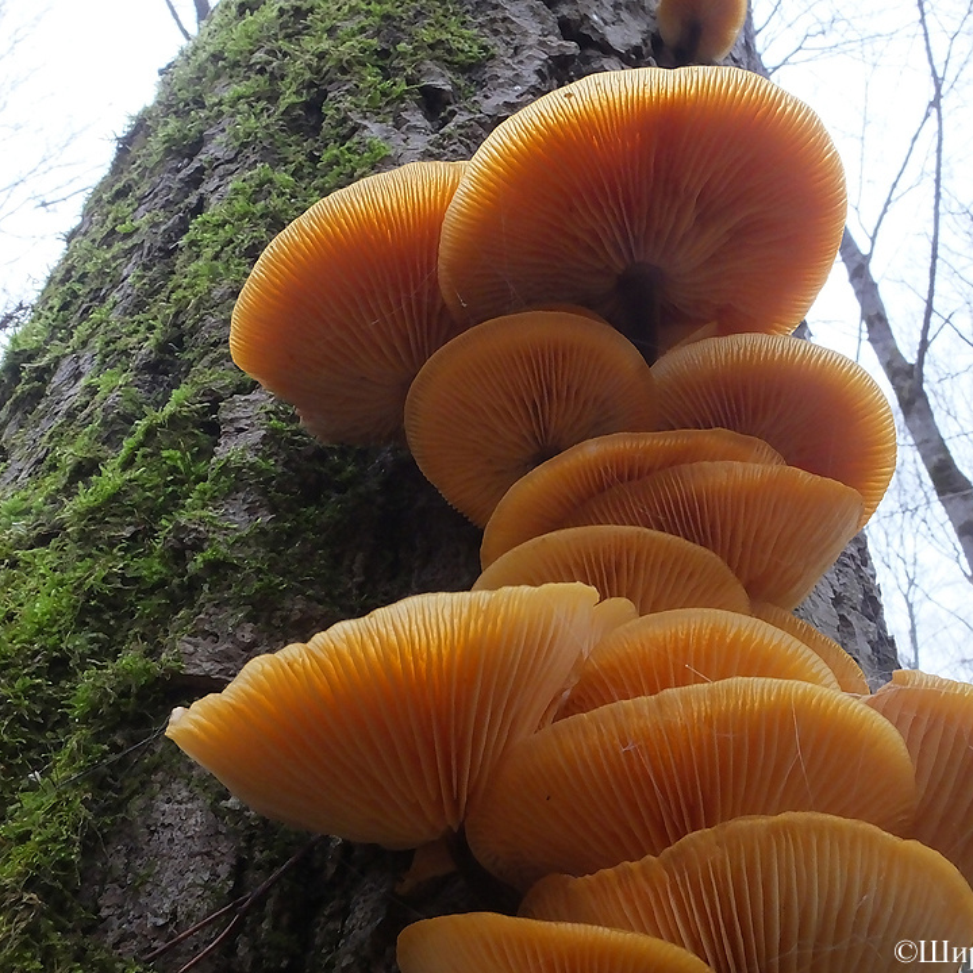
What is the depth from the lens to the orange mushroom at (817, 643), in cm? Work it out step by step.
Opposite edges: (763, 603), (870, 693)
Real size across the line of sight ≈ 2.6 cm
Size in pixels = √((870 - 763)² + (693 - 603)²) = 140 px
Focal length ≈ 1180 px
Distance from the camera = focal length · real size / size in pixels = 1180 · 2.6 / 140 = 21.9 cm
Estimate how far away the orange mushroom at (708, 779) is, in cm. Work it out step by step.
Opposite edges: (467, 824), (908, 751)
Real size across the line of sight ≈ 6.8 cm
Size in pixels = √((908 - 467)² + (824 - 751)²) = 447 px
Distance from the camera = focal length · real size / size in pixels = 1180 · 6.8 / 447 = 18.0 cm
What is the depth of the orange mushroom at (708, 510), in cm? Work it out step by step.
Opposite edges: (598, 494), (811, 591)
Real size across the line of sight ≈ 4.6 cm
Size in pixels = √((811 - 598)² + (591 - 494)²) = 234 px
Distance from the camera = focal length · real size / size in pixels = 1180 · 4.6 / 234 = 23.2 cm
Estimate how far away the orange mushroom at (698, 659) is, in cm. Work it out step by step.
Opposite edges: (558, 712), (837, 684)
Real size across the line of sight ≈ 4.6 cm
Size in pixels = √((837 - 558)² + (712 - 684)²) = 280 px
Distance from the camera = focal length · real size / size in pixels = 1180 · 4.6 / 280 = 19.4 cm
